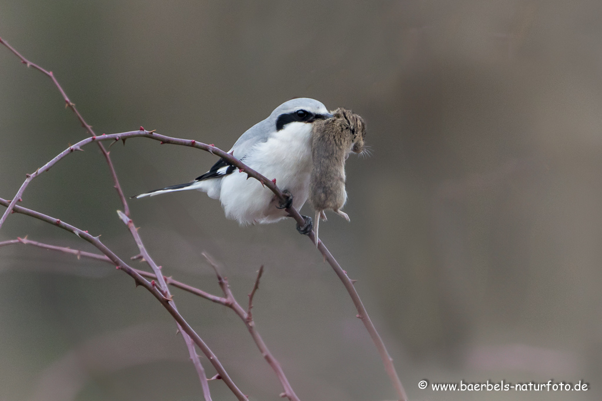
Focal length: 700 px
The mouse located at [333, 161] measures 0.03m across.
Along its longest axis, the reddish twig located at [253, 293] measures 0.04m.
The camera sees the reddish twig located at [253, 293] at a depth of 0.47m.
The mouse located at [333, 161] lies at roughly 0.58m from the camera.
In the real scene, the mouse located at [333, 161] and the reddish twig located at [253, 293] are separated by 0.15m, point to point.
